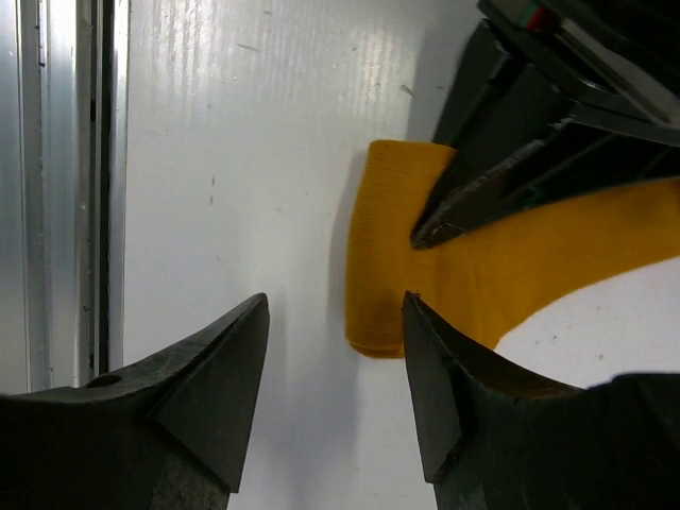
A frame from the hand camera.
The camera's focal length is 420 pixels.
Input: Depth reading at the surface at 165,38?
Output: approximately 15.6 cm
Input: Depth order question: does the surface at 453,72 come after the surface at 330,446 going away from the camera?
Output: no
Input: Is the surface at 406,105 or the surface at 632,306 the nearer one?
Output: the surface at 406,105
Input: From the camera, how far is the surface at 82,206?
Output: approximately 16.3 cm
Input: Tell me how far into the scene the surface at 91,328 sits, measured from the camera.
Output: approximately 17.4 cm
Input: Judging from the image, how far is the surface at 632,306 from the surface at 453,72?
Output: approximately 15.3 cm
